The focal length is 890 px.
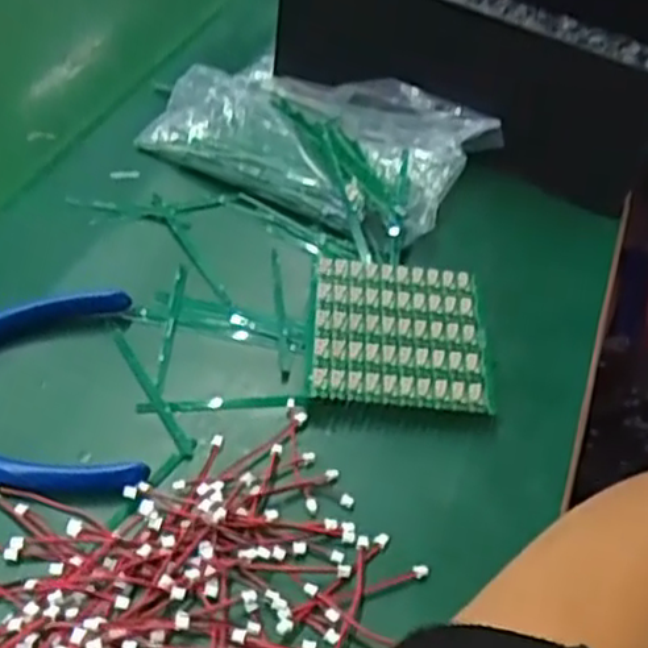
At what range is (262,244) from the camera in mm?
468

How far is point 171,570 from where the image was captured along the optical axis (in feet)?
1.018

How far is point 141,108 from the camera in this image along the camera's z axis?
56.6cm

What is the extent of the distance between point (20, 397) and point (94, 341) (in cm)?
4.2

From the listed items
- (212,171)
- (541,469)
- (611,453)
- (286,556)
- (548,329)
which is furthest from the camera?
(611,453)

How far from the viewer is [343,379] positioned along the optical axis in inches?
14.98

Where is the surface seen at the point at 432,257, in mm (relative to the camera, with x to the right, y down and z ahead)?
(57, -34, 469)

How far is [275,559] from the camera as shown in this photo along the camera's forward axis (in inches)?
12.59

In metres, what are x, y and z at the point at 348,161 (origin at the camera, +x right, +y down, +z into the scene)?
(0.013, -0.085, 0.480)

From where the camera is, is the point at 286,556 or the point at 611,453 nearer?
the point at 286,556

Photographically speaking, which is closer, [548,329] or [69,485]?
[69,485]

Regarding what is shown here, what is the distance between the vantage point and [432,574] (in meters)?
0.324

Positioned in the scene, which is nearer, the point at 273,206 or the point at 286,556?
the point at 286,556

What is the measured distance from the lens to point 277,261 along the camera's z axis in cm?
45.7

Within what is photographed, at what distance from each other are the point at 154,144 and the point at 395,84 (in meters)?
0.143

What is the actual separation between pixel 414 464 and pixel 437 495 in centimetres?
1.8

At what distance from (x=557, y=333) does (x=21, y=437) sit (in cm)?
25.4

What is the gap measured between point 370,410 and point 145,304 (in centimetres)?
12.0

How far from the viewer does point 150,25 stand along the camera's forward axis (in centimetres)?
147.7

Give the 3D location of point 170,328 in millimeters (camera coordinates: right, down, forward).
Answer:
(-69, 3, 408)

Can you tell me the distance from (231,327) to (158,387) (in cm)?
4.7

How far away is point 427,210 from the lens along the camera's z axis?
0.474 m

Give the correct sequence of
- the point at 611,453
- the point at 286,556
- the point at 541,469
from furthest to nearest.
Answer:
the point at 611,453, the point at 541,469, the point at 286,556
